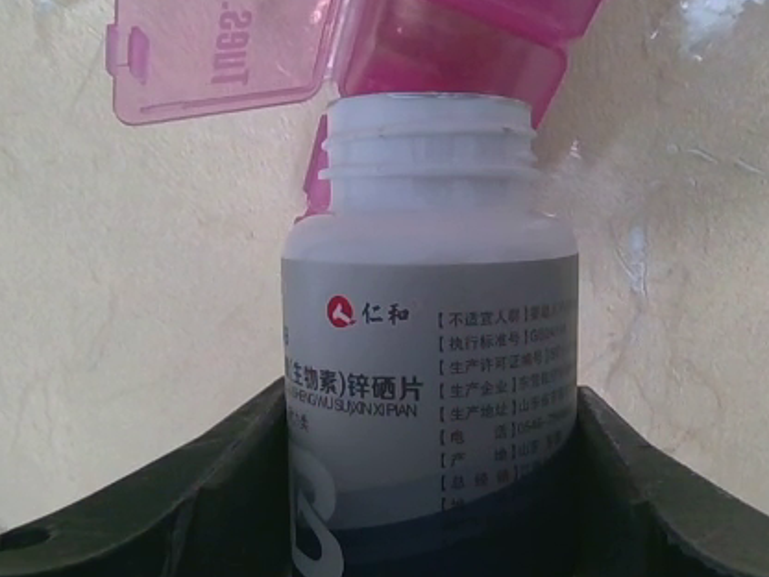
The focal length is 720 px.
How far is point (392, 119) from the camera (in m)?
0.11
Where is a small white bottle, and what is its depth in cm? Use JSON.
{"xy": [431, 293], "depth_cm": 10.2}
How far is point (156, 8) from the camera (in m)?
0.10
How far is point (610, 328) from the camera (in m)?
0.20
